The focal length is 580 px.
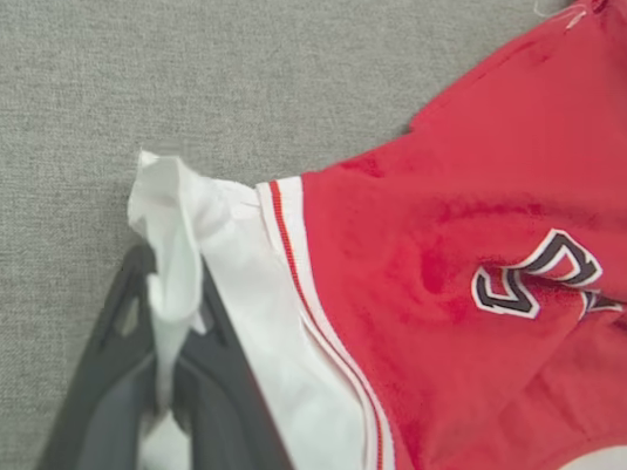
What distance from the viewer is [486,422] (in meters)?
0.228

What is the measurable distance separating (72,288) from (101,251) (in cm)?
1.7

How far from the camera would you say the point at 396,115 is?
0.888 feet

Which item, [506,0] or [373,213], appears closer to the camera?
[373,213]

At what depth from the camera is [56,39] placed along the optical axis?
203mm

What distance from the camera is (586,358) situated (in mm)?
263

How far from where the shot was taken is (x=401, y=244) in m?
0.237

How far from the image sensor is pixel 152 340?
0.260 ft

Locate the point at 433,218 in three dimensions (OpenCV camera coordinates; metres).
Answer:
(0.044, -0.007, 0.244)

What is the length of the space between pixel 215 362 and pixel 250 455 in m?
0.015

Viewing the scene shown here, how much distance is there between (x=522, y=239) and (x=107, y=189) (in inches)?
6.31

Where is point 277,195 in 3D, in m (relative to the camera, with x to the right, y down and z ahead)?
(-0.013, -0.015, 0.211)

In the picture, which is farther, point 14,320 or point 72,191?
point 72,191

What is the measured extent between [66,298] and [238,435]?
124mm

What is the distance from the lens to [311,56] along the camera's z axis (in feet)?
0.856

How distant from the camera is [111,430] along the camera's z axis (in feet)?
0.214

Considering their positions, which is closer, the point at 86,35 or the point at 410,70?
the point at 86,35
